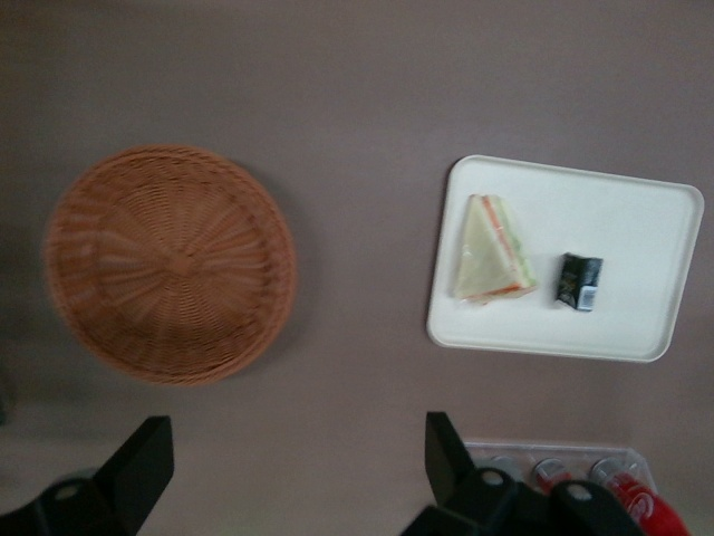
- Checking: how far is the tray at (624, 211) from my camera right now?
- 61.6 cm.
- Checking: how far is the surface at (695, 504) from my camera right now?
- 71.6 cm.
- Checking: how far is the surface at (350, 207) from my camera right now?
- 57.9 cm.
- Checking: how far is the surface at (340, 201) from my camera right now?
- 57.7 cm.
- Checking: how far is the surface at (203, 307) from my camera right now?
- 57.2 cm.
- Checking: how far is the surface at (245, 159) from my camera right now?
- 55.5 cm.
